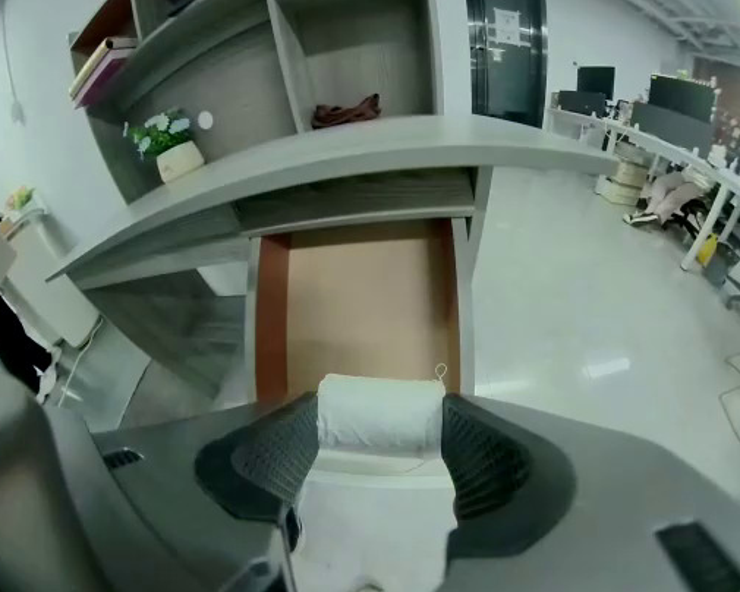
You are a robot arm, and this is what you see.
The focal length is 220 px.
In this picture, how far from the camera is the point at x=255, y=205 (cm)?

It's roughly 15.9 cm from the lens.

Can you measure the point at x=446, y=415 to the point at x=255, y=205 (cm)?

It's about 19.0 cm.

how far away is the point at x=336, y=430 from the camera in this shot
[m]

That's 0.092 m.

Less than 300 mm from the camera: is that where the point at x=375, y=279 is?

yes

